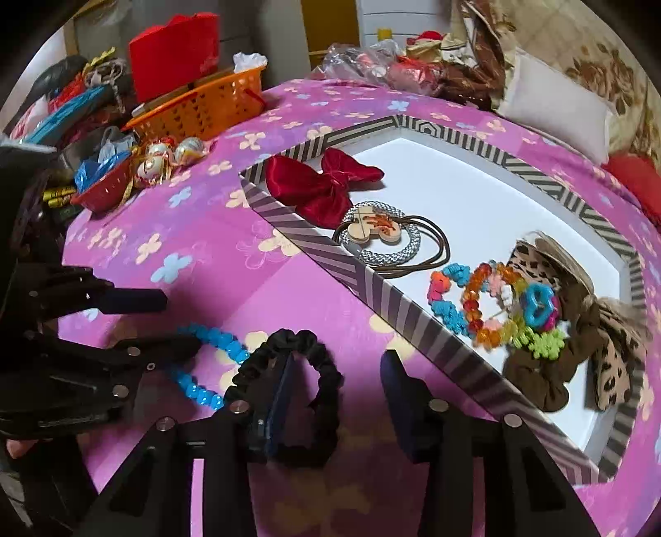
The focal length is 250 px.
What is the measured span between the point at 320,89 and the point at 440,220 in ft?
2.062

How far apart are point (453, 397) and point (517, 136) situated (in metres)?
0.483

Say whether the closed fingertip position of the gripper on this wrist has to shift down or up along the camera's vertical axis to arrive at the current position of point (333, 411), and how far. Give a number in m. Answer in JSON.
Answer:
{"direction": "down", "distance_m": 0.019}

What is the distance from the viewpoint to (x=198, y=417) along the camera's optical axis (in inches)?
4.61

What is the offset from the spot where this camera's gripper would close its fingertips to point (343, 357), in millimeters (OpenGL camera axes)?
(5, 3, -3)

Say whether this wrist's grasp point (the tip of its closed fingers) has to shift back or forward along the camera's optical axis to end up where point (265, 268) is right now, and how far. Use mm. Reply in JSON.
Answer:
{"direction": "forward", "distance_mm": 46}

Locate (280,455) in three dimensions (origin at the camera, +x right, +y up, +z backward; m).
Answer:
(-0.024, -0.075, -0.100)

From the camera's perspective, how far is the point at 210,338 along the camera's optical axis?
0.469 feet

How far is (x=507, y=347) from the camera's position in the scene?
0.119 metres

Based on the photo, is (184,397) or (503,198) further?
(503,198)

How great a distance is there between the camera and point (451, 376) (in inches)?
4.46

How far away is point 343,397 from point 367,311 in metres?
0.052

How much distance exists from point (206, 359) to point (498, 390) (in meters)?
0.156

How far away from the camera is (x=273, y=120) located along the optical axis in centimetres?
40.2

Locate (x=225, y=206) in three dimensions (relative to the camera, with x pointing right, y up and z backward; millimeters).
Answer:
(-108, 88, -231)

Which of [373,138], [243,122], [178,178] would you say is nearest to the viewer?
[373,138]

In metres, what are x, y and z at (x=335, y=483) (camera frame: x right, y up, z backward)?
(0.001, -0.088, -0.095)

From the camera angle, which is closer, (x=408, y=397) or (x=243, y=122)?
(x=408, y=397)

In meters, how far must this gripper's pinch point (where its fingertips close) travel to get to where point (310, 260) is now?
0.077

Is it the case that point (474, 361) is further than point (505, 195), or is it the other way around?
point (505, 195)

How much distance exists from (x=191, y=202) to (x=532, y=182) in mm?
378

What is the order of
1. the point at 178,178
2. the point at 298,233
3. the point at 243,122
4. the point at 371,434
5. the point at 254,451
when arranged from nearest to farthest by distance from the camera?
the point at 254,451
the point at 371,434
the point at 298,233
the point at 178,178
the point at 243,122

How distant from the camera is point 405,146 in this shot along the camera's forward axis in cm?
26.7

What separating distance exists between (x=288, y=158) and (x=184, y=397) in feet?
0.608

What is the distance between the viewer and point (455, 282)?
0.149m

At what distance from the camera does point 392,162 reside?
24.4cm

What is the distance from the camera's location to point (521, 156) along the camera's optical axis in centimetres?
25.8
